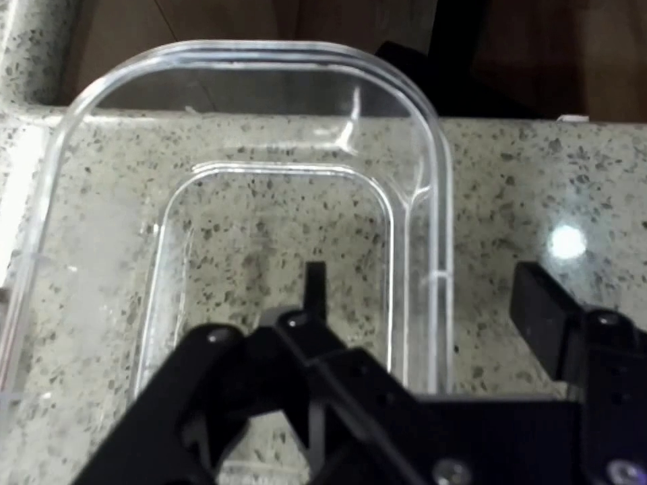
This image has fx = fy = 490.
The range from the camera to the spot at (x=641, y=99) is 1.158 m.
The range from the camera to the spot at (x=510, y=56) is 1.212 m.
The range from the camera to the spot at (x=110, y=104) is 0.233 m.
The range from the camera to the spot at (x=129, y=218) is 0.215 m.
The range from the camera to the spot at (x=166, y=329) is 0.200 m.
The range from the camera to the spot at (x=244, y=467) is 0.183 m.
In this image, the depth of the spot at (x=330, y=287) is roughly 0.200 m.
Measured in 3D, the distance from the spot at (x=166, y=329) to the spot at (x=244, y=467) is 0.061 m.
